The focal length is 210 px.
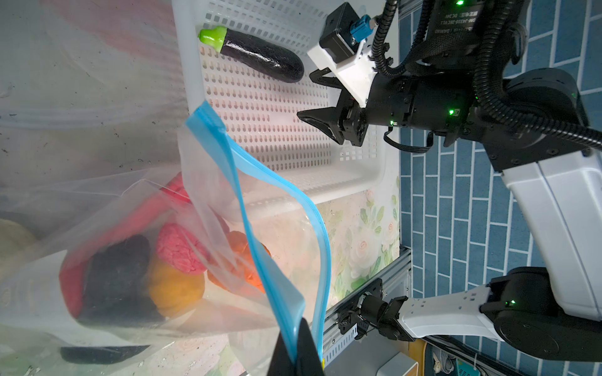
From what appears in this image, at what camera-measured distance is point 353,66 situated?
0.211 metres

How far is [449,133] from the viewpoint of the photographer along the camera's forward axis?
0.218 metres

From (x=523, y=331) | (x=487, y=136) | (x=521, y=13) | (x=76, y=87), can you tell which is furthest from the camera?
(x=523, y=331)

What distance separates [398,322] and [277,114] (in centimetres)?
47.9

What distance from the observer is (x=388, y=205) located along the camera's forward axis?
2.160 feet

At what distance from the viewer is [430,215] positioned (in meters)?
0.709

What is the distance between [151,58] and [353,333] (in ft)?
2.276

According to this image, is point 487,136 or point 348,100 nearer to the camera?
point 487,136

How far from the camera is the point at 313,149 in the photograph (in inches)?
17.23

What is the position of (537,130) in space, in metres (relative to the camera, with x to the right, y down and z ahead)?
(0.195, -0.056, 0.168)

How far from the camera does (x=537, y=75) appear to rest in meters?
0.186

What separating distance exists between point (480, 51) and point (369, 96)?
0.097 metres

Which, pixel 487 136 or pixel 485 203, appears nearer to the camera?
pixel 487 136

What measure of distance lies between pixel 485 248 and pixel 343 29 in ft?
2.339

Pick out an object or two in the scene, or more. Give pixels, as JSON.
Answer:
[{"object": "pink ball", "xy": [179, 248]}, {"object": "light-blue zipper", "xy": [319, 228]}]

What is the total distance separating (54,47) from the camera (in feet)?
0.700

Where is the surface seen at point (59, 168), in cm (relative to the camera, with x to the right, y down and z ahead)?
(-24.6, -3.8, 22.2)

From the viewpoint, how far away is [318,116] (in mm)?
272
